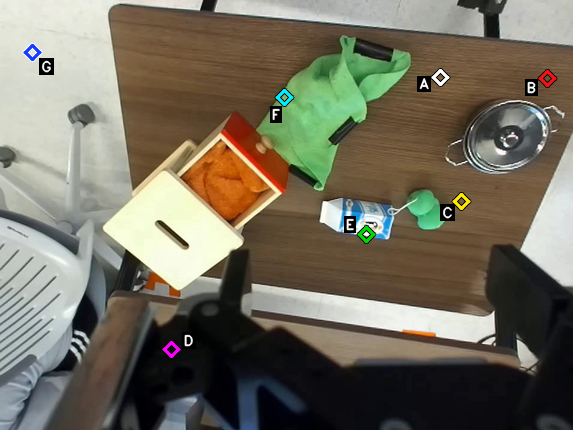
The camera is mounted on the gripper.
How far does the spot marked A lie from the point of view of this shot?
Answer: 0.568 m
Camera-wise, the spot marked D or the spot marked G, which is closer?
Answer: the spot marked D
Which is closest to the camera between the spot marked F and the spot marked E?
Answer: the spot marked F
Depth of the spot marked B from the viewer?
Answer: 0.549 m
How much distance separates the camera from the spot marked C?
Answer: 0.656 m
